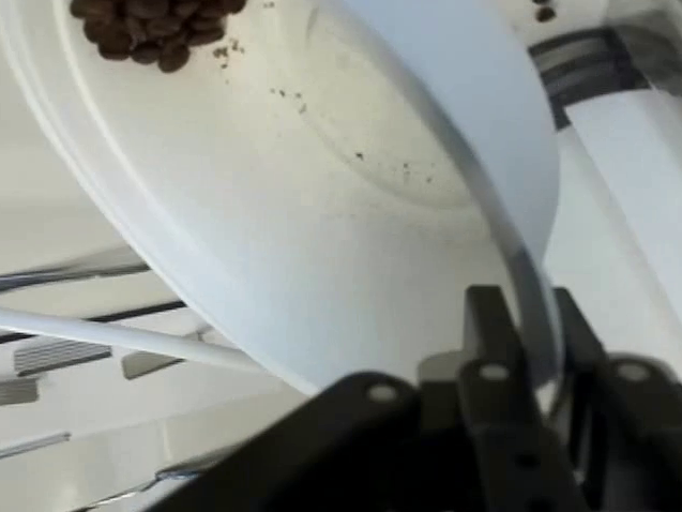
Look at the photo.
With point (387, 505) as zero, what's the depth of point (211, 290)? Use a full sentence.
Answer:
The depth gap between point (387, 505) and the farther point (211, 290) is 12.4 cm.
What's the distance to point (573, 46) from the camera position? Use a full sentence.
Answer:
The distance between the camera and point (573, 46) comes out to 41.9 cm.
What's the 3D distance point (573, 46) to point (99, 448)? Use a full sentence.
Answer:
In the real scene, point (573, 46) and point (99, 448) are separated by 54.6 cm, point to point.
